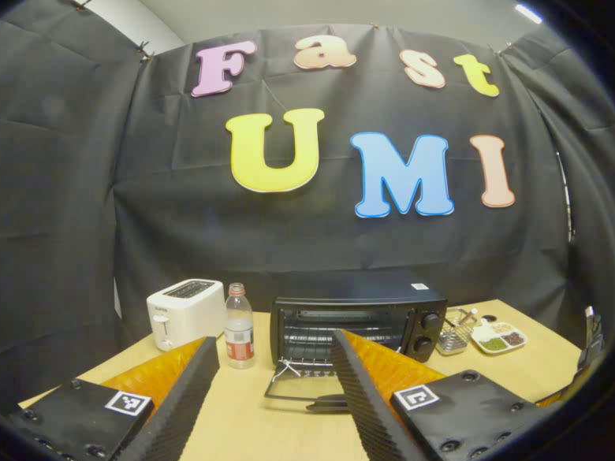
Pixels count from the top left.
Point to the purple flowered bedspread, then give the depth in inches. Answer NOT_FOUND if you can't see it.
NOT_FOUND
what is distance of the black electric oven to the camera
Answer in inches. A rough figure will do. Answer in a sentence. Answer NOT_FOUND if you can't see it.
The range from the camera to the black electric oven is 26 in.
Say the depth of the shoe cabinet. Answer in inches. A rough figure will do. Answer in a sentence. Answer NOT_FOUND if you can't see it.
NOT_FOUND
